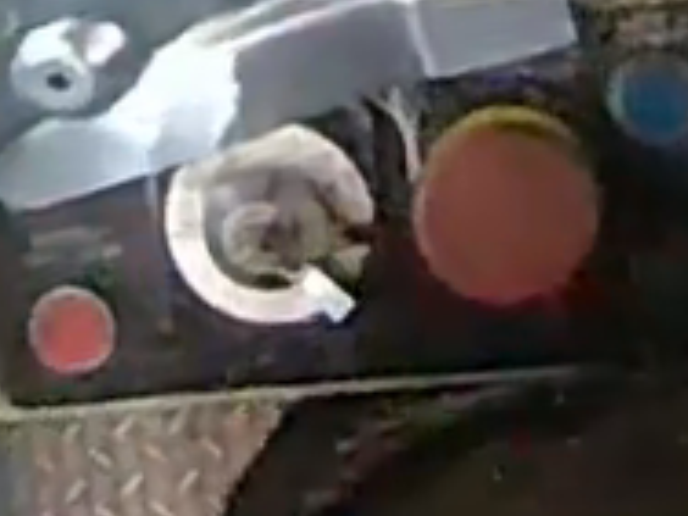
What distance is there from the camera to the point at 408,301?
2.241 ft

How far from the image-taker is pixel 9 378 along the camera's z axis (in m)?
0.696

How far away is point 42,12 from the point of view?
2.093 ft

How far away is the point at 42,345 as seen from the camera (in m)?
0.678

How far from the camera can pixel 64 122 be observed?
0.659 meters

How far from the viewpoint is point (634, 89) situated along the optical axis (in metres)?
0.647

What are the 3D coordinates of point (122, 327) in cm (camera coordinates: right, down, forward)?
(-7.3, 2.3, 68.7)

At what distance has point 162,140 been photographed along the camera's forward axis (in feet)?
2.157

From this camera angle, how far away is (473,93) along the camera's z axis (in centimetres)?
65.5

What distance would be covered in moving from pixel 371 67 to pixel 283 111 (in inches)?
1.41

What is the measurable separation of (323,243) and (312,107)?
4.5 cm

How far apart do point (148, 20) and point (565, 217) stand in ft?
0.476

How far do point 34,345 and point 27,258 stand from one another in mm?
33

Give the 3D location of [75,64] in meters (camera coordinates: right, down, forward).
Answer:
(-0.084, -0.061, 0.645)

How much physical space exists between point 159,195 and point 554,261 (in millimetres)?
130

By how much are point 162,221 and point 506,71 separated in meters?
0.123

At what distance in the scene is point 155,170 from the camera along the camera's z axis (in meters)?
0.665

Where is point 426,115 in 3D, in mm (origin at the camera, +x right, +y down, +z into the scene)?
(26, -46, 659)
